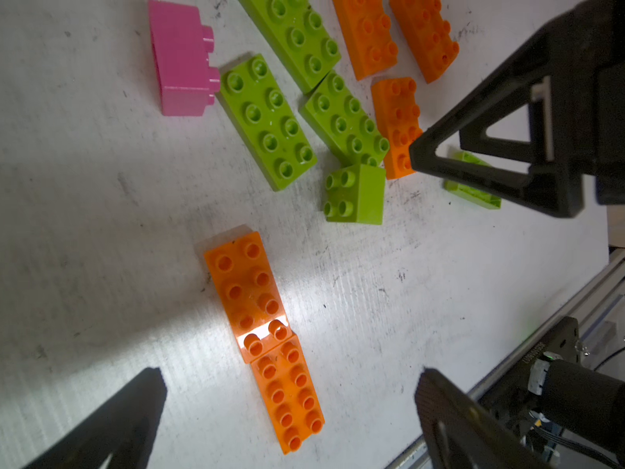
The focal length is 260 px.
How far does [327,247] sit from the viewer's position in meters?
0.18

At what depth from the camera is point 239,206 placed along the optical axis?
14.6 centimetres

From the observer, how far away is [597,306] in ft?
1.34

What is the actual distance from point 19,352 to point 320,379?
0.16m

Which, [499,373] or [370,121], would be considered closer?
[370,121]

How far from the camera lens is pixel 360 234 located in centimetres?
19.0

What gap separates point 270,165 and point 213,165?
0.102ft

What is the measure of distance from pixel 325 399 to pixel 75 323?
152 millimetres

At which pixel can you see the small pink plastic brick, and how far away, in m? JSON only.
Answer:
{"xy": [183, 61], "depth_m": 0.101}

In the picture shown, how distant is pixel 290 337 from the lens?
15.5 cm

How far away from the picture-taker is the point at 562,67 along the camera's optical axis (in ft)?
0.38

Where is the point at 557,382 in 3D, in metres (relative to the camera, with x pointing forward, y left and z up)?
(0.289, -0.248, -0.141)

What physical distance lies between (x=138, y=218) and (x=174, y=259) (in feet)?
0.08

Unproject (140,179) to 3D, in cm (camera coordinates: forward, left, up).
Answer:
(12.1, 8.4, 2.5)

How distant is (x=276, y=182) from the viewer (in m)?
0.15

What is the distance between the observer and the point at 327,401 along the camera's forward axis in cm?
18.2

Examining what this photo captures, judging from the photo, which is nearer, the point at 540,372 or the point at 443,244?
the point at 443,244

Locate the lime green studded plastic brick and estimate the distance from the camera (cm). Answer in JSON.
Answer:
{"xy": [267, 122], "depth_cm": 14.2}

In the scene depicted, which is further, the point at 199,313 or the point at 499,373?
the point at 499,373
